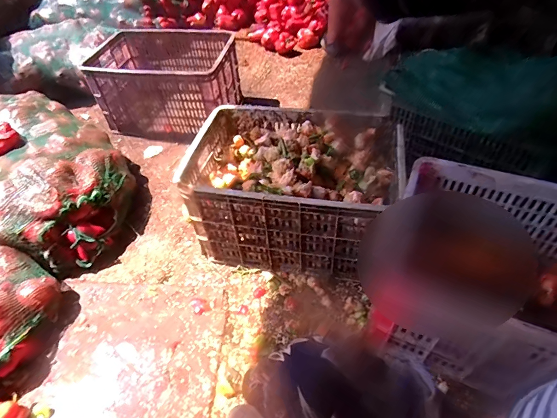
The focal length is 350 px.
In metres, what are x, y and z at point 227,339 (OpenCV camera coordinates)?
(-0.124, 0.315, 0.847)

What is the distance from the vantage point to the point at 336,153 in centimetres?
95.5

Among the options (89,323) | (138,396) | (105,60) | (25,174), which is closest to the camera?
(138,396)

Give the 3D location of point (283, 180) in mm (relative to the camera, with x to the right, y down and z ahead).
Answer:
(11, -69, 835)

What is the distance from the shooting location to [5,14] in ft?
6.178

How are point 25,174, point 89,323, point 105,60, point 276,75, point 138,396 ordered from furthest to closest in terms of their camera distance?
1. point 276,75
2. point 105,60
3. point 25,174
4. point 89,323
5. point 138,396

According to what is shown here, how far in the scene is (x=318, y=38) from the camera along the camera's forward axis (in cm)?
201.8

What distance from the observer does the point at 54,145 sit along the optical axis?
43.69 inches

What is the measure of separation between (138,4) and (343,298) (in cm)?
195.9

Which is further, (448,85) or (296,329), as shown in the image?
(448,85)

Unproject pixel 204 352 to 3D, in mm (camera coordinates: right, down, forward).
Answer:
(-173, 336, 821)

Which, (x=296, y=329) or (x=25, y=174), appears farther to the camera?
(x=25, y=174)

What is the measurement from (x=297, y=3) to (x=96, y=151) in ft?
6.056

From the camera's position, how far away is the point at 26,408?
2.405 ft

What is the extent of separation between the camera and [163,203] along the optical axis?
1.196 metres

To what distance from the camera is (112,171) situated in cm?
108.8

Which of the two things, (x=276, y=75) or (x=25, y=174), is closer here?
(x=25, y=174)

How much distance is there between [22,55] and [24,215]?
1.074 m

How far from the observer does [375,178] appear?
2.907 ft

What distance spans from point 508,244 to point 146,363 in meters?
0.903

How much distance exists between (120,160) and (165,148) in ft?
0.879

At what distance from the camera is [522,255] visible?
857 millimetres

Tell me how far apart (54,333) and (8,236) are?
0.929 feet
